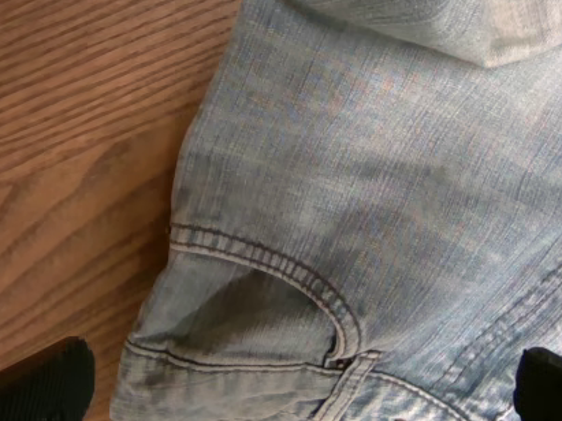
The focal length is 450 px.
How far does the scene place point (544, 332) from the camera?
20.5 centimetres

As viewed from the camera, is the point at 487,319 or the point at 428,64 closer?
the point at 428,64

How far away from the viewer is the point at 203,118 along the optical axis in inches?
7.38

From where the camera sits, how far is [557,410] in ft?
0.256

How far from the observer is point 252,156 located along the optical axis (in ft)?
0.621

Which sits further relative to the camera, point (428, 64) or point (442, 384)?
point (442, 384)

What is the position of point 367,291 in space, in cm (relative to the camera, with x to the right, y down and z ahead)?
(3.9, 3.6, 19.6)

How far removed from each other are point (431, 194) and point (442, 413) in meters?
0.107

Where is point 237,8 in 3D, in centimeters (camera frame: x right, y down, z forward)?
(-1.8, -8.3, 18.2)

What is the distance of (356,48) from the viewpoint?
0.581 ft

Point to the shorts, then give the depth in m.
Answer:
(443,192), 0.193 m

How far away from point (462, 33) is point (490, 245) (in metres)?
0.093

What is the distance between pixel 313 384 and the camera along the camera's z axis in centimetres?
20.4

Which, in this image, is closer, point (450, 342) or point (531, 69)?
point (531, 69)

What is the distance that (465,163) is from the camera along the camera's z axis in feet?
0.626

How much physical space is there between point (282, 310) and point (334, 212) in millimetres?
49

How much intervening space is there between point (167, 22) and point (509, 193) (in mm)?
165

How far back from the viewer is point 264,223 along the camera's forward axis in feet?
0.636
